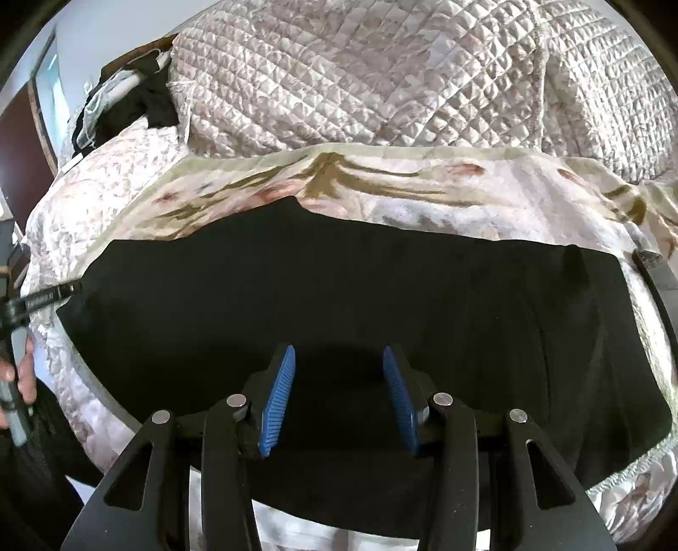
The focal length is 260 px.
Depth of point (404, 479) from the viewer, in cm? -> 8.9 cm
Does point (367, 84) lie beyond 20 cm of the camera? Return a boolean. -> true
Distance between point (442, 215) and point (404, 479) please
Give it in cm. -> 22.2 cm
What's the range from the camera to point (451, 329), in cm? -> 13.1 cm
